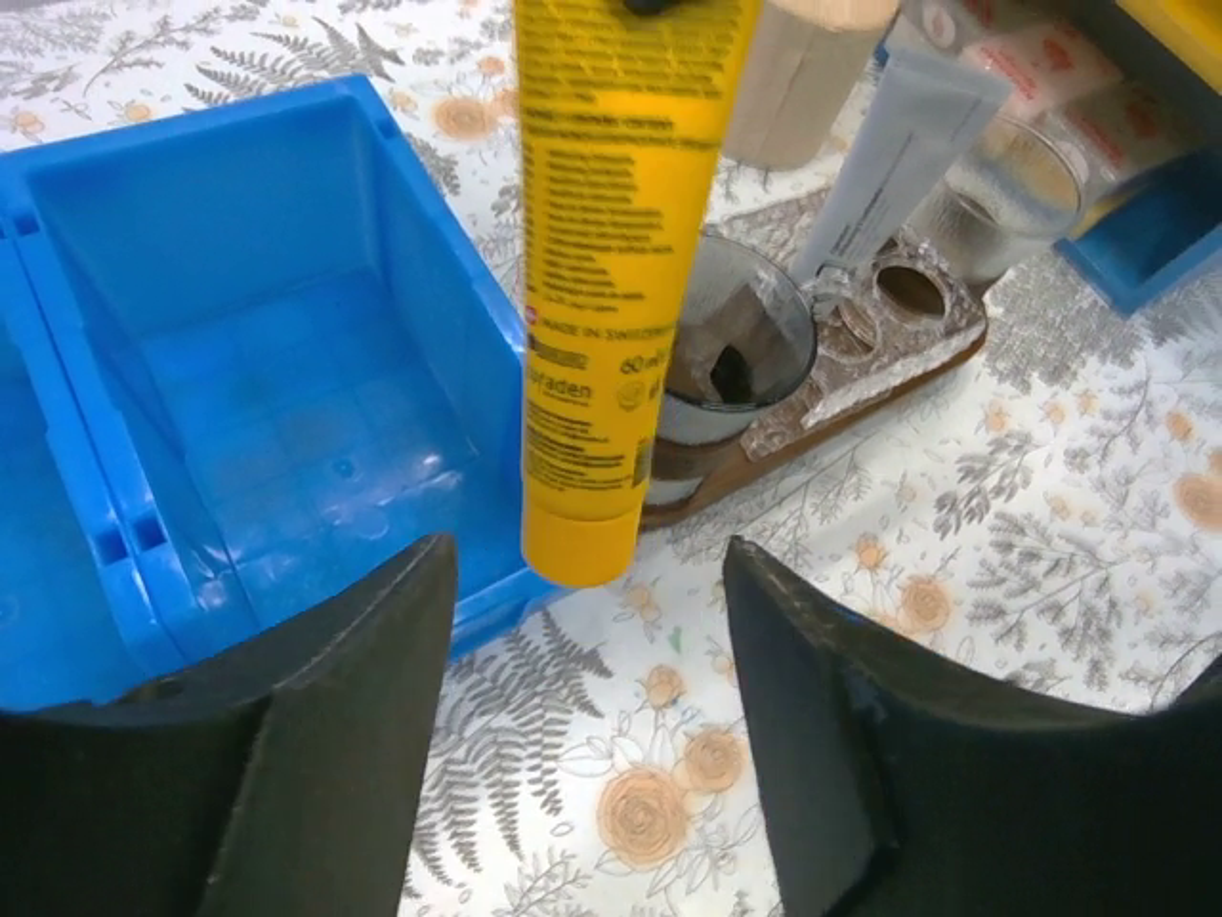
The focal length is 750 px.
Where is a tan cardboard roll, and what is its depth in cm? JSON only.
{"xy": [812, 46], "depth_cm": 43.8}
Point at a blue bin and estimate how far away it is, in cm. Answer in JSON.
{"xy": [287, 335], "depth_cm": 39.3}
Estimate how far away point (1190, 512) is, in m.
0.459
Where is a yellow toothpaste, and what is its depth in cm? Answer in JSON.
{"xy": [625, 96], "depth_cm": 12.1}
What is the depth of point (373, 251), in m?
0.401
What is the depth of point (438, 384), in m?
0.394
